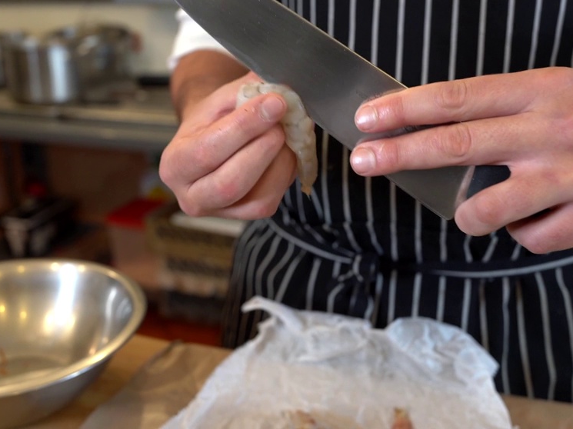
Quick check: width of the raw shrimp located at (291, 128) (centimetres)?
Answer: around 1.7 centimetres
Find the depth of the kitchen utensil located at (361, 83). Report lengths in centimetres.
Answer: around 46.3 centimetres
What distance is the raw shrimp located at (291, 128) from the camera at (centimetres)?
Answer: around 50.2 centimetres
